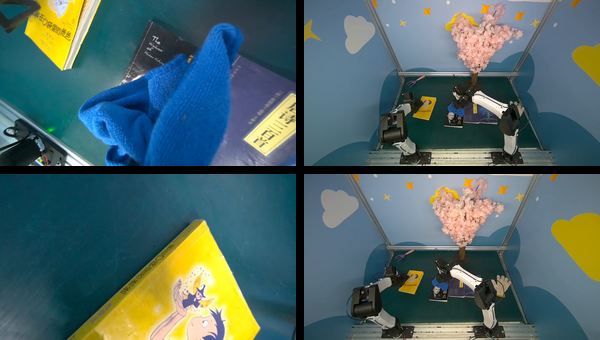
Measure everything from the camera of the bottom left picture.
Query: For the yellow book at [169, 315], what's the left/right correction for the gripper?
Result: Right 15 mm
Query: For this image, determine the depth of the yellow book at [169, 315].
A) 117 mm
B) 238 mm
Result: A
